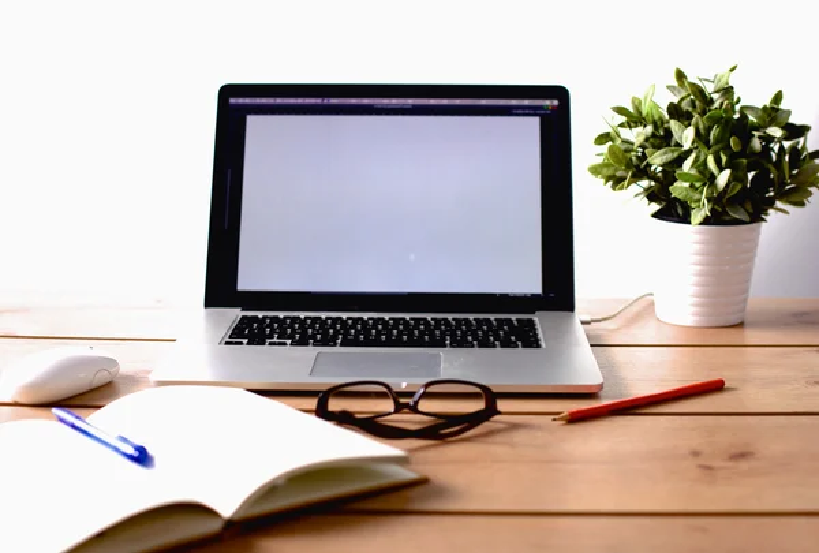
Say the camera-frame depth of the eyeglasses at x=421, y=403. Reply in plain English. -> Estimated at 1.26 m.
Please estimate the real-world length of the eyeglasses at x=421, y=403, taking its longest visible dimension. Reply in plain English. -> Looks like 0.15 m.
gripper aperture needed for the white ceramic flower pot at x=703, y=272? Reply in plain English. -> It measures about 0.11 m.
